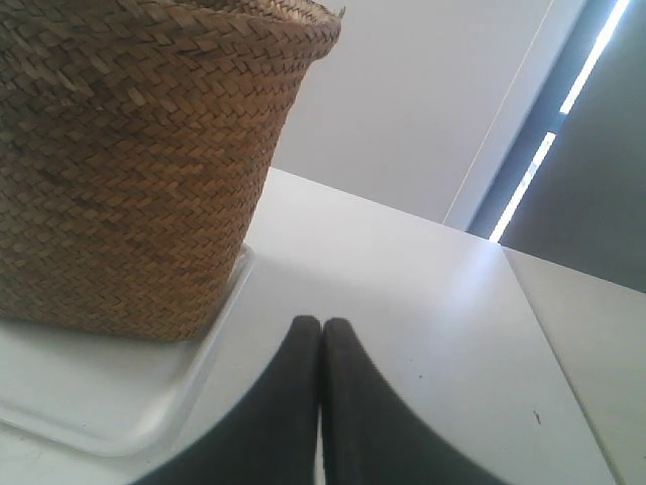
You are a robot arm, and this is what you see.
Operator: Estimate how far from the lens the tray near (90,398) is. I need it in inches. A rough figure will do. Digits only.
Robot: 12
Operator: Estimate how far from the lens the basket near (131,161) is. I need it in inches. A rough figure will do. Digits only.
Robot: 11
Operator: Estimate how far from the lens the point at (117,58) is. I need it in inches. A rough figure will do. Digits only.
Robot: 9
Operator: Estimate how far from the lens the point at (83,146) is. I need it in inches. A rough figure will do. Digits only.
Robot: 10
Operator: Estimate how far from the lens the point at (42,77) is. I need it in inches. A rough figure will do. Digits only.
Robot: 9
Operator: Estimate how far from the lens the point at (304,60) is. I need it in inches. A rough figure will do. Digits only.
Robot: 12
